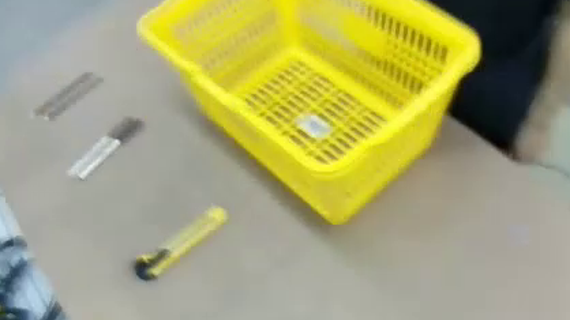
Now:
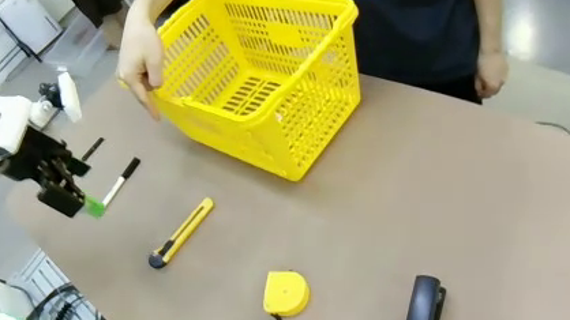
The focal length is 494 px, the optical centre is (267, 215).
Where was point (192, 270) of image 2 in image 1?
[187, 295]
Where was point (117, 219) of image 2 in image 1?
[103, 194]
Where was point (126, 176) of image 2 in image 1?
[120, 138]
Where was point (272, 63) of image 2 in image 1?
[332, 56]
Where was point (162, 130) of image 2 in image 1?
[176, 91]
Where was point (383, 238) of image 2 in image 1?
out of view
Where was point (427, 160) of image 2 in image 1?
[488, 245]
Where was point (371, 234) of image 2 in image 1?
out of view
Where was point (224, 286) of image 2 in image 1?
out of view
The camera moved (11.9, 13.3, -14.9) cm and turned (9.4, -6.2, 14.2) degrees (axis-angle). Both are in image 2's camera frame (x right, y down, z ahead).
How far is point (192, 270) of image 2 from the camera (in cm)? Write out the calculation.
Same point in image 1: (187, 295)
Lens distortion: small
With the camera's turn undone = (187, 295) rotated by (-9.4, 6.2, -14.2) degrees = (271, 391)
Disparity in y = 391 - 270 = 121 px
Pixels from centre = 391 - 215 = 176 px
Depth = (focal length × move down - pixels from centre × move ahead) / disparity = (494 × 13.3 - 176 × (-14.9)) / 121 = (6570.2 - (-2622.4)) / 121 = 9192.6 / 121 = 76.0 cm
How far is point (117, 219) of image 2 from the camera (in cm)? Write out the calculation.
Same point in image 1: (103, 194)
Lens distortion: too large to triangulate
Estimated depth ≈ 88.6 cm
